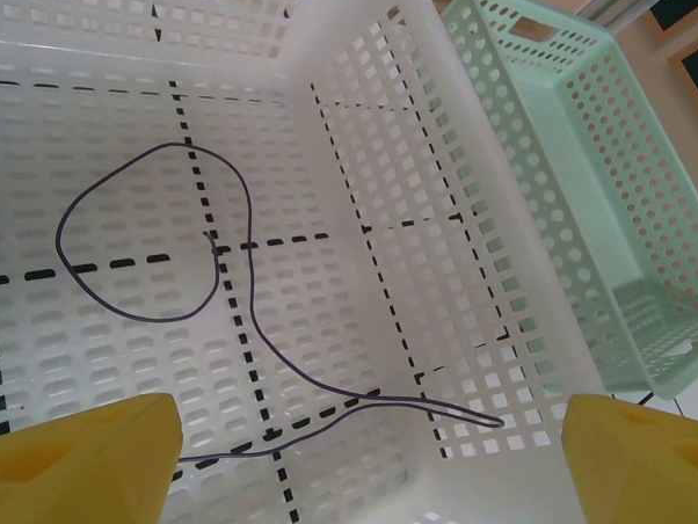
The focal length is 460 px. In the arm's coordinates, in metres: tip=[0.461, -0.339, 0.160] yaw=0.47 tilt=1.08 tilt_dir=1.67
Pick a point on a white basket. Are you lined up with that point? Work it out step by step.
White basket: at (407, 281)
Going straight down, the gripper lands at: (188, 458)
Error right in the picture ≈ 0.106 m
Error up in the picture ≈ 0.103 m
Picture right, in the arm's axes = (cos(yaw), sin(yaw)) = (cos(0.47), sin(0.47)) = (0.892, 0.453)
Picture up, in the arm's axes = (-sin(yaw), cos(yaw)) = (-0.453, 0.892)
Move = error right · picture right + error up · picture up = 0.106 · (0.892, 0.453) + 0.103 · (-0.453, 0.892) = (0.048, 0.140) m
Target = tip + move = (0.461, -0.339) + (0.048, 0.140) = (0.509, -0.199) m
Length of the move = √(0.048² + 0.140²) = 0.148 m
Lined up (within 0.02 m)? 0.148 ≥ 0.02, so no
